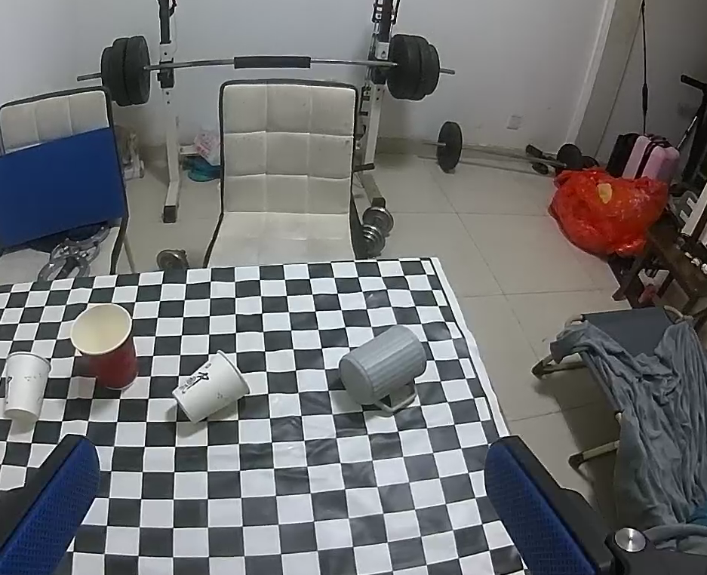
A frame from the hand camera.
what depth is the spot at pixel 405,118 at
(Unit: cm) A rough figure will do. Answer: The depth is 257 centimeters.
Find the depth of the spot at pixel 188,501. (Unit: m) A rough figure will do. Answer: It's about 0.51 meters away.
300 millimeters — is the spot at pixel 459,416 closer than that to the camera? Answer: no
